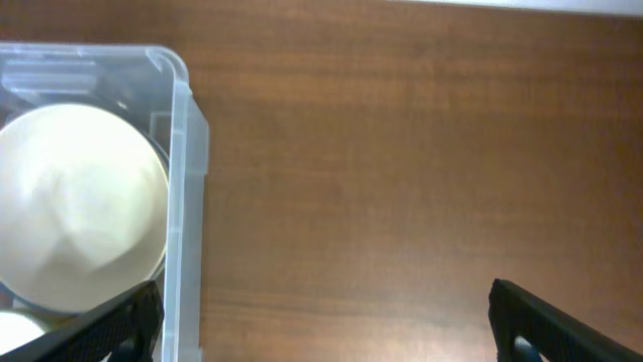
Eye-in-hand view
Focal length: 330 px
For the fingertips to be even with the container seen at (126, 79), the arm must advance 24.6 cm.
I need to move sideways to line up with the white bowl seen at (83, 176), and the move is 26.5 cm to the left.
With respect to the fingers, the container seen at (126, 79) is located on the left.
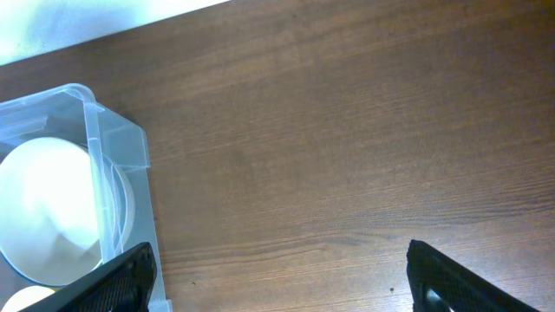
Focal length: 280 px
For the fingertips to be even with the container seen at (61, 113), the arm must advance 28.5 cm.
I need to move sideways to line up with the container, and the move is 28.5 cm to the left.
